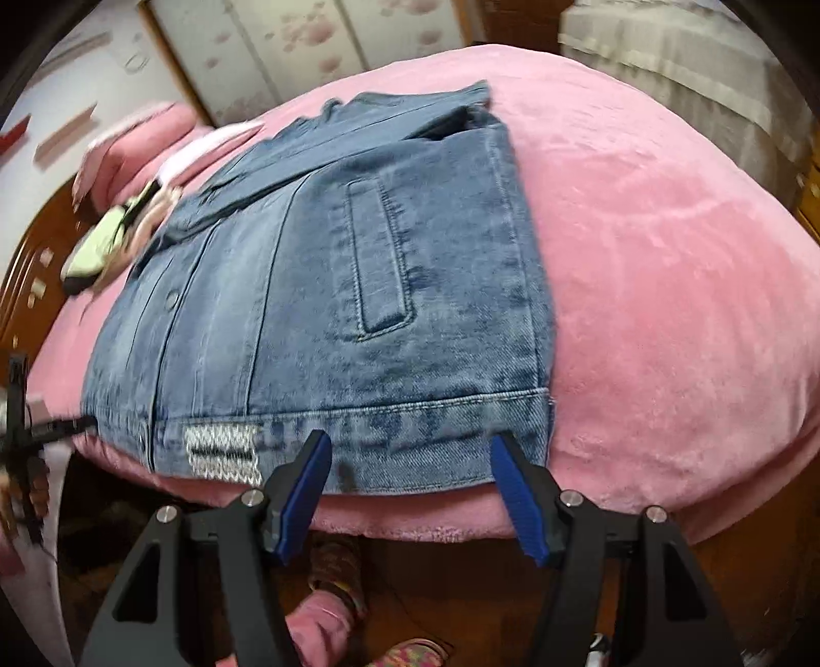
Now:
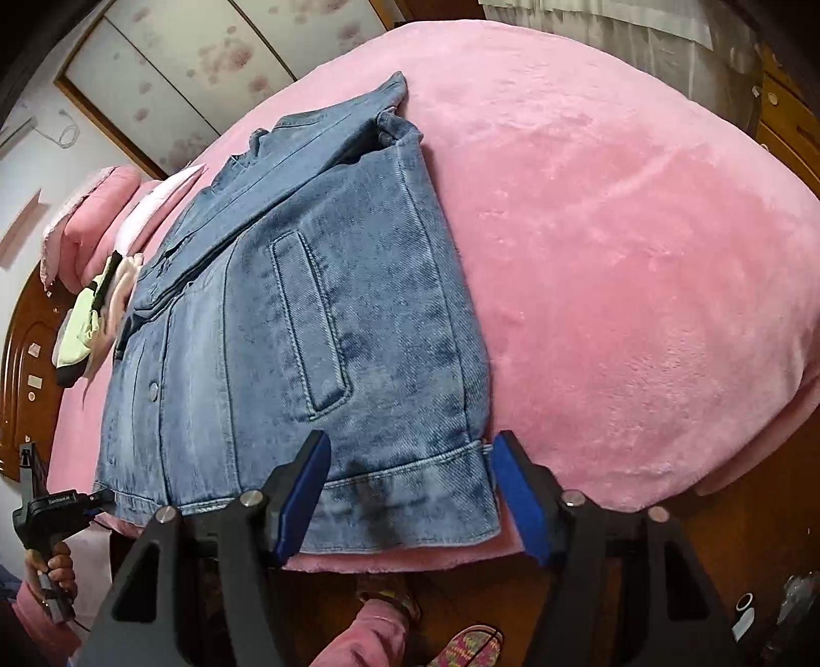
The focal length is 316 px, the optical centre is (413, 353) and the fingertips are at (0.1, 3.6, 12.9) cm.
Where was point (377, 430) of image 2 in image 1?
[435, 359]
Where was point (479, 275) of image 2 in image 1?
[553, 246]
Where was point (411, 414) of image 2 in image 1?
[477, 349]
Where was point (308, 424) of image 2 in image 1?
[355, 345]
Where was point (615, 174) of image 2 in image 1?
[674, 203]
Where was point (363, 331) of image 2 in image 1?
[435, 266]
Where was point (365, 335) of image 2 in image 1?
[437, 270]
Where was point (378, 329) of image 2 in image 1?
[452, 267]
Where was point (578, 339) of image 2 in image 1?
[636, 315]
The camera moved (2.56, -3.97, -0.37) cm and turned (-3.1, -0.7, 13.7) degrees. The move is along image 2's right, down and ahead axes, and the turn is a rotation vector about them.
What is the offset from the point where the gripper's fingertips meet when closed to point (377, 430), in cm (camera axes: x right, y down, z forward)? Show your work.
Match in image 1: (435, 359)
Lens distortion: small
Corrected for the turn = (435, 359) rotated by (3.1, 0.7, -13.7) degrees = (438, 336)
Disparity in y = 336 - 430 = -94 px
Pixels from centre = 336 - 353 = -17 px
Depth = (focal length * move down - pixels from centre * move ahead) / disparity = (316 * (-3.97) - (-17) * (-0.37)) / (-94) = (-1254.52 - 6.29) / (-94) = -1260.81 / (-94) = 13.4 cm
Right of the camera = (x - centre x) * depth / focal length = (377 - 413) * 13.4 / 316 = -1.5 cm
Down from the camera = (y - centre y) * depth / focal length = (430 - 353) * 13.4 / 316 = 3.3 cm
From the fingertips = (right, down, depth) - fingertips = (-1.5, 3.3, 13.4) - (0.1, 3.6, 12.9) = (-1.6, -0.3, 0.5) cm
Would closing now pinch that exact spot? maybe
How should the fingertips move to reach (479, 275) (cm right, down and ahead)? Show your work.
Match in image 1: (553, 246)
Lens distortion: too large to triangulate
Depth: about 13.8 cm
Right of the camera: about 3.0 cm
Down from the camera: about -3.6 cm
From the fingertips = (right, down, depth) - fingertips = (3.0, -3.6, 13.8) - (0.1, 3.6, 12.9) = (2.9, -7.2, 0.9) cm
Would closing now pinch that exact spot? no
